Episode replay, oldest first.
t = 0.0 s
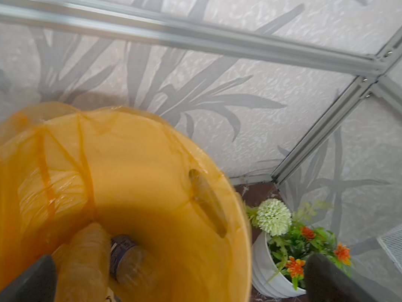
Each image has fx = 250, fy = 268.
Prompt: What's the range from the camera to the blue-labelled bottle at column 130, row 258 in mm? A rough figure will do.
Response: Around 419 mm.

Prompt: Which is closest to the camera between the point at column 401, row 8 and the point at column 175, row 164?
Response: The point at column 175, row 164.

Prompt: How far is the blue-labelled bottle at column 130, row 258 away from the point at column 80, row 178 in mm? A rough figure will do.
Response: Around 154 mm.

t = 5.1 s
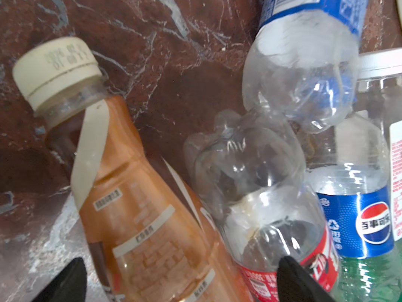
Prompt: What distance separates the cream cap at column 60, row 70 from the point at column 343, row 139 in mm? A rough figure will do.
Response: Around 171 mm.

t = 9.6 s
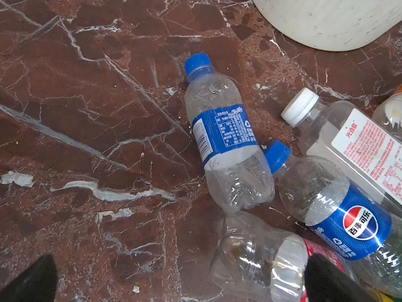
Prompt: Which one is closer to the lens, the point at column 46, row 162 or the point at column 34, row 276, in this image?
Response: The point at column 34, row 276.

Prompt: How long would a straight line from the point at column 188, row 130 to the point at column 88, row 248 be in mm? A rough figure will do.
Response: Around 151 mm.

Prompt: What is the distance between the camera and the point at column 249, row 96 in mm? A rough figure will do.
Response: Around 308 mm.

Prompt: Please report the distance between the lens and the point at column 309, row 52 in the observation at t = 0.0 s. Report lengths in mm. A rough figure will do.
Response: Around 450 mm.

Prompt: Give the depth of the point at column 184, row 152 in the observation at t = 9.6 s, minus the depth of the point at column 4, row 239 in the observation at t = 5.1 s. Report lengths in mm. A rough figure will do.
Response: 162 mm.

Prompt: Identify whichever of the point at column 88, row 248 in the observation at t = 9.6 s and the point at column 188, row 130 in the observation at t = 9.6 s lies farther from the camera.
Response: The point at column 188, row 130 in the observation at t = 9.6 s.

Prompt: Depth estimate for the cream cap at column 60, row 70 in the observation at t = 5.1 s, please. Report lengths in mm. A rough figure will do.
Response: Around 89 mm.

